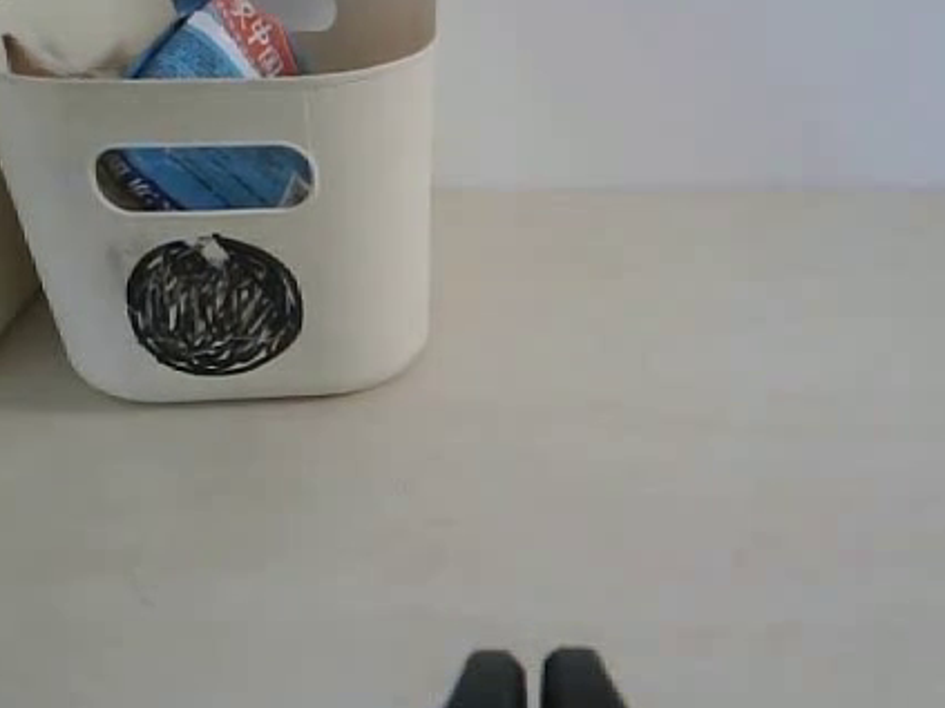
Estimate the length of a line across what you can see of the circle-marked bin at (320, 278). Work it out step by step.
Real span ≈ 15.7 cm
Opposite edges: (5, 171), (430, 171)
Span in pixels = 430 - 5 = 425 px
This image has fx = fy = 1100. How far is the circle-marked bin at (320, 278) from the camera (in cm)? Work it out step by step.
Depth = focal length · real span / span in pixels = 1100 · 15.7 / 425 = 40.6 cm
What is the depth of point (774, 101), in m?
0.632
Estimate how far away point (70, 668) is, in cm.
35.1
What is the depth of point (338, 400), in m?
0.478
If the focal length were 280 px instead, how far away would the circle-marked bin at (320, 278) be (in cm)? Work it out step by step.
Depth = focal length · real span / span in pixels = 280 · 15.7 / 425 = 10.3 cm
